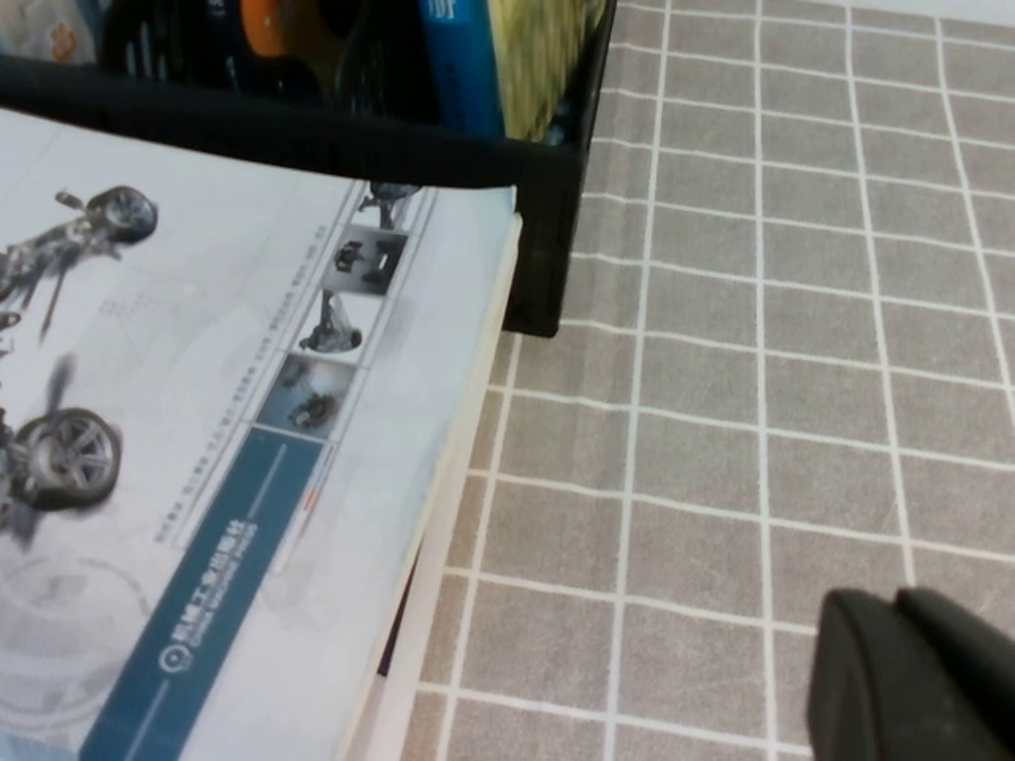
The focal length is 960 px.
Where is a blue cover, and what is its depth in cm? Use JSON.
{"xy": [460, 38], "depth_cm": 35.5}
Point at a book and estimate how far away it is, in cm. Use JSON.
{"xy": [245, 347], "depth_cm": 28.1}
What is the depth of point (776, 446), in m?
0.365
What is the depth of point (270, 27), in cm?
40.0
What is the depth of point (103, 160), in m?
0.323
